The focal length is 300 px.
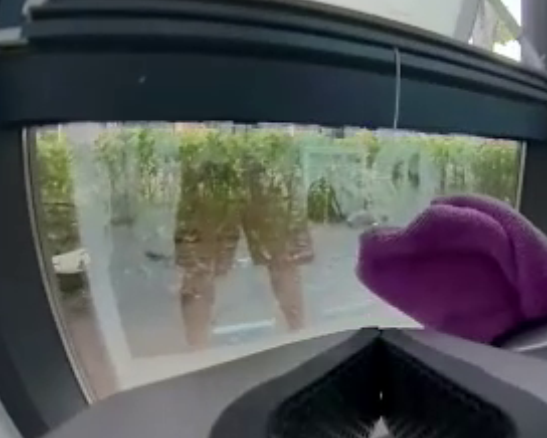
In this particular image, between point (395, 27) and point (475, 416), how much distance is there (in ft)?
1.21

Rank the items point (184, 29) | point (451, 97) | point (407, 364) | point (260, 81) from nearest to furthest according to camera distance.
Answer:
1. point (407, 364)
2. point (184, 29)
3. point (260, 81)
4. point (451, 97)

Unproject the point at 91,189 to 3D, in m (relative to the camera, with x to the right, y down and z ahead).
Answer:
(-0.259, -0.036, 0.431)

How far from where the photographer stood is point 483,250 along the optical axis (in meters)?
0.10

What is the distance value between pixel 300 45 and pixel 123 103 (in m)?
0.18

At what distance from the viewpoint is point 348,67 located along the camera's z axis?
0.30 m

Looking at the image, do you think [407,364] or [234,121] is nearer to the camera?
[407,364]

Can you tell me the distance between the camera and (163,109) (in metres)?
0.28

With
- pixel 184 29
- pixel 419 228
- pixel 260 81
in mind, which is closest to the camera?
pixel 419 228

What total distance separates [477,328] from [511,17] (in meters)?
0.72

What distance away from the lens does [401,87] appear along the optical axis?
0.32 m

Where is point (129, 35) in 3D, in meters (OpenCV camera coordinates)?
(-0.135, -0.154, 0.244)

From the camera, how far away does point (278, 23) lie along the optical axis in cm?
26.4

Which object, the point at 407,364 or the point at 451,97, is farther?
the point at 451,97

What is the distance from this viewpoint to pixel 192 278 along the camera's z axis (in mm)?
491

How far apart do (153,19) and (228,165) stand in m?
0.23

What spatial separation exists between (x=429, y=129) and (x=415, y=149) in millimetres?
139

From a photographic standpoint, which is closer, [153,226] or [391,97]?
[391,97]

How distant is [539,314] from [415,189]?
46.0cm

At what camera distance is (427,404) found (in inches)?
2.99

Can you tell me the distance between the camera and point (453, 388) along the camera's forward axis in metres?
0.06

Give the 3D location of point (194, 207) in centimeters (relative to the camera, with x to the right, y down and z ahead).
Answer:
(-11.6, -1.5, 46.2)

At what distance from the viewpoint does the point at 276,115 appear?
0.31 m
